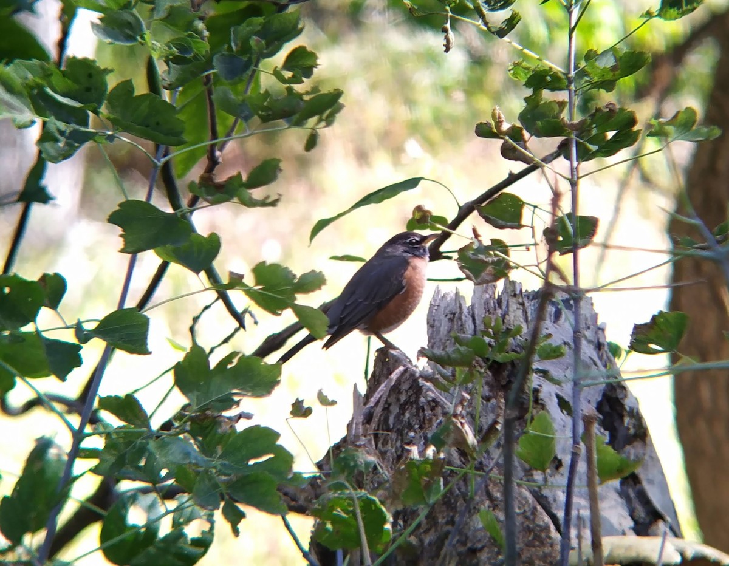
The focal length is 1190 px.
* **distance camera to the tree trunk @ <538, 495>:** 127.7 centimetres
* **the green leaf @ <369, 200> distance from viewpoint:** 111.5 centimetres
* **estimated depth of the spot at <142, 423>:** 105.9 centimetres
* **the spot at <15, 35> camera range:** 99.1 centimetres
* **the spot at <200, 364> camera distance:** 105.8 centimetres
